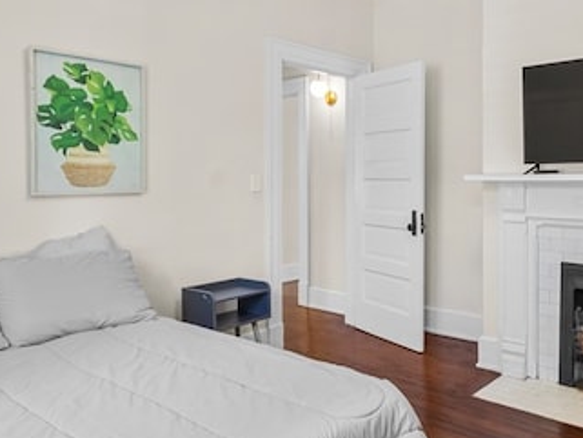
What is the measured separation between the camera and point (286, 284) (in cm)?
675

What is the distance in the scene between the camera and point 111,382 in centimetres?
196

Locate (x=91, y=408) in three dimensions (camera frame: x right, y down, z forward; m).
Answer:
(-0.57, 0.55, 1.75)

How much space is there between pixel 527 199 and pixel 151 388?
242cm

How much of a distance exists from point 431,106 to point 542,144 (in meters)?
1.38

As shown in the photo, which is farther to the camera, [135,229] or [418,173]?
[418,173]

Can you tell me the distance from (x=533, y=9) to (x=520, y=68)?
354 millimetres

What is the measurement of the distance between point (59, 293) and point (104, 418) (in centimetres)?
108

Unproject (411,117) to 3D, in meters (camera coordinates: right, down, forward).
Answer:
(0.89, -0.75, 4.03)

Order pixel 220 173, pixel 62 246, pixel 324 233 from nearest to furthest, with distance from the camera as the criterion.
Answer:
pixel 62 246 < pixel 220 173 < pixel 324 233

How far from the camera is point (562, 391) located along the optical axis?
120 inches

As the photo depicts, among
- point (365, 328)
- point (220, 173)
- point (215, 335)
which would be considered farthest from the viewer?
point (365, 328)

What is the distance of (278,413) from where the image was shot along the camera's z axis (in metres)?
1.61

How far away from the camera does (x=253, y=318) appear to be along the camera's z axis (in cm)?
358

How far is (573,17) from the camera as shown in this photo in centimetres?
307

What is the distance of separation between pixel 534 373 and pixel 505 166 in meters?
1.31

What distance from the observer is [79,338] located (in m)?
2.49

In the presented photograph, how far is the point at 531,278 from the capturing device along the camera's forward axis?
3.24 metres

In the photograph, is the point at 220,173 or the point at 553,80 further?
the point at 220,173

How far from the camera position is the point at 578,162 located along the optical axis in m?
2.98

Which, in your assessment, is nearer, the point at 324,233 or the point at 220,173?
the point at 220,173

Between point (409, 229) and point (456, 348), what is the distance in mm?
946

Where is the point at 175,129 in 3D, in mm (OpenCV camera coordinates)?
(-676, -539, 3526)
